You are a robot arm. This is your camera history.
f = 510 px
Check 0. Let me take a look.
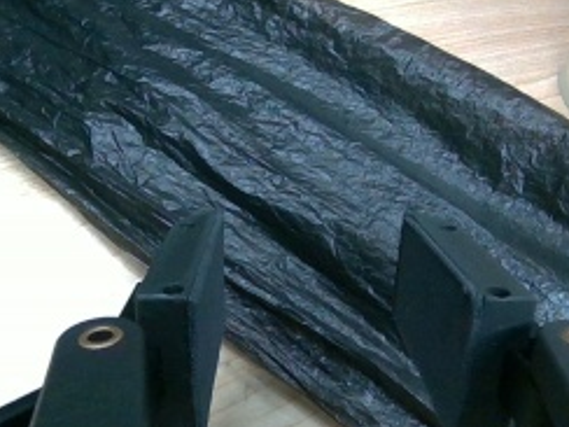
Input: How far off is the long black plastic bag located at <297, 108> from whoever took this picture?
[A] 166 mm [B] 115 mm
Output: A
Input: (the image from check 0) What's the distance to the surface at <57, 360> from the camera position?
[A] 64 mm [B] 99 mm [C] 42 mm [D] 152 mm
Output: A
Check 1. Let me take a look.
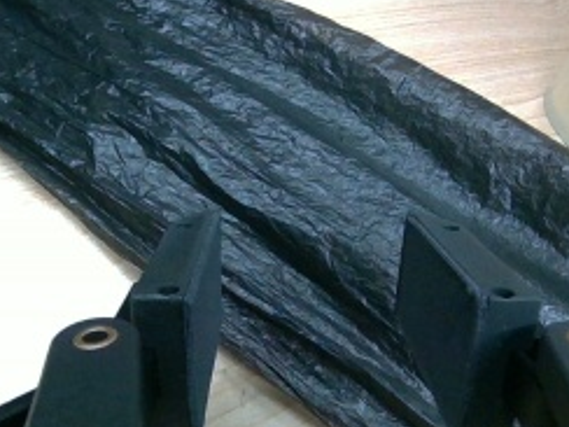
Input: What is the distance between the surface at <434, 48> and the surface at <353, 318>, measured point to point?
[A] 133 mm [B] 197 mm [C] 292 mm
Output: A
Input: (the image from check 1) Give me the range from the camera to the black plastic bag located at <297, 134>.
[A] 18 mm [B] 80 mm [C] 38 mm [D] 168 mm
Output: D
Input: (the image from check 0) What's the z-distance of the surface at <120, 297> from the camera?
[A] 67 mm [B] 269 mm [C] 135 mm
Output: C
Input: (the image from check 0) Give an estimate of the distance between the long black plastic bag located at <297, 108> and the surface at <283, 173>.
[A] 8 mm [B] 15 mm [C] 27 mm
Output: C
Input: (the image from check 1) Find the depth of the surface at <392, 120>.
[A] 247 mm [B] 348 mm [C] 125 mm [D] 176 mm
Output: D
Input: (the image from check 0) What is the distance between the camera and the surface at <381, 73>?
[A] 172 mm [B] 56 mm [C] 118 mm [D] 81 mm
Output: A
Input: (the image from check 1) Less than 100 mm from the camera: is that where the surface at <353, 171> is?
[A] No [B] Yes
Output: A
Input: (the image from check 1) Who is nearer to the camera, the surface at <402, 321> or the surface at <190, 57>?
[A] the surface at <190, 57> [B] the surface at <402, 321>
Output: B
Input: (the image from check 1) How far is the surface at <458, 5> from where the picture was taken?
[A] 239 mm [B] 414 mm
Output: A
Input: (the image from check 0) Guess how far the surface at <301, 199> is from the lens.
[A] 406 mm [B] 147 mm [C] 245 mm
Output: B
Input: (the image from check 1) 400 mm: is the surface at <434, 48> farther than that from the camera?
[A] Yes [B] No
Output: B
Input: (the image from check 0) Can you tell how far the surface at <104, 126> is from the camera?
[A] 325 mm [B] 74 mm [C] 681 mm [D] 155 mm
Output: D
